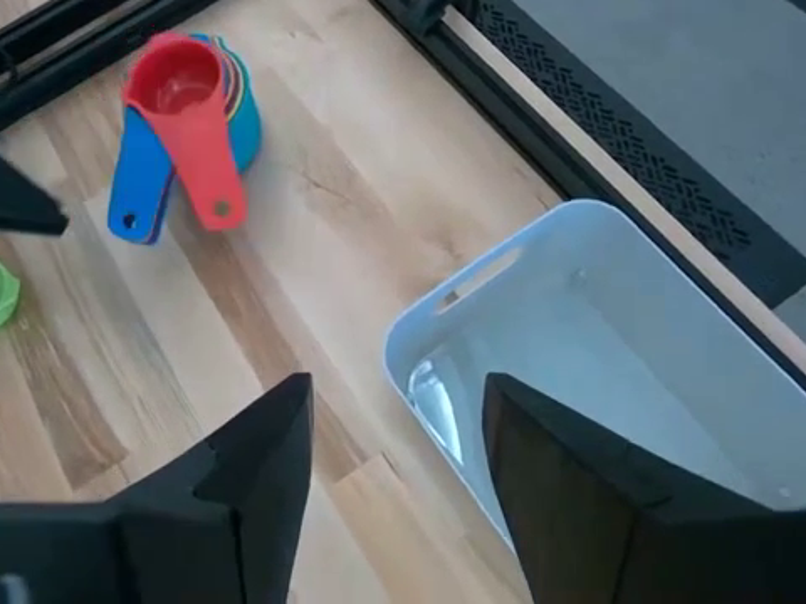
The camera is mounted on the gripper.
Along where the gripper points, the separation between its tips and the translucent white basket at pixel <612, 369> is 18.4 centimetres.
The arm's lateral step to align the jaws with the translucent white basket at pixel <612, 369> is 14.1 centimetres to the right.
